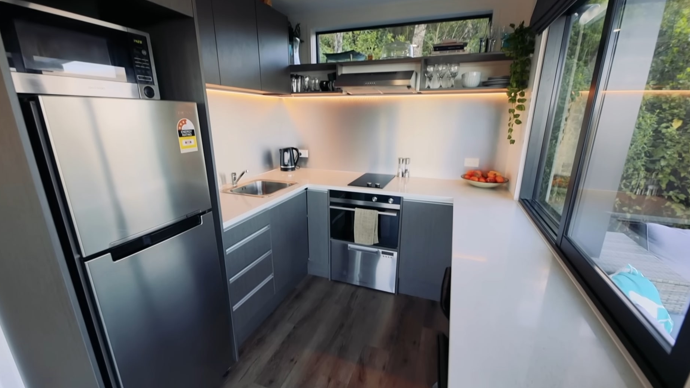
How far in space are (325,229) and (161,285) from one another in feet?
4.85

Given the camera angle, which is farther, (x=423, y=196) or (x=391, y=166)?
(x=391, y=166)

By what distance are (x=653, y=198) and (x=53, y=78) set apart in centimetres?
209

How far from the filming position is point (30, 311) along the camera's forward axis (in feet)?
3.38

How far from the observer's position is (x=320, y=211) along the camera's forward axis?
8.27ft

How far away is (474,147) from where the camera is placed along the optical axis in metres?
2.56

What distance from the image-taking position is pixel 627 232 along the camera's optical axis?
3.45ft

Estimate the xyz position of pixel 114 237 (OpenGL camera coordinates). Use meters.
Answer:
(-0.84, -0.16, -1.02)

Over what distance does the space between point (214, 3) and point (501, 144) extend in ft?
8.09

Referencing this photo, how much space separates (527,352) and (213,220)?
1.43 meters

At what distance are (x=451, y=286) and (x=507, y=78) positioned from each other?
1.88 m

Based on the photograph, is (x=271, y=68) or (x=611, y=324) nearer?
(x=611, y=324)

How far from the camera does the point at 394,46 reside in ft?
7.97

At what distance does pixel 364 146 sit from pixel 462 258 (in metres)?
1.85

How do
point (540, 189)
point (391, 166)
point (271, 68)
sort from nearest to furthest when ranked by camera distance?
point (540, 189)
point (271, 68)
point (391, 166)

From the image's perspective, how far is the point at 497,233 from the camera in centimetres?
153

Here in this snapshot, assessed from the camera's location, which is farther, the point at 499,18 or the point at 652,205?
the point at 499,18

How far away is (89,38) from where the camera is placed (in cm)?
109

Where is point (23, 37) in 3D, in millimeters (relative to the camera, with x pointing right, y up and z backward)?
(-1056, 515, -915)

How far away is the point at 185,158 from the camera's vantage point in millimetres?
1252

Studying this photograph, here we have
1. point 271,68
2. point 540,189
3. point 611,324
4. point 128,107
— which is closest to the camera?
point 611,324

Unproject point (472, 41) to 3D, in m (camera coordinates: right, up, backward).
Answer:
(1.12, 1.34, -2.40)

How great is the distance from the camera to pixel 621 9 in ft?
3.55
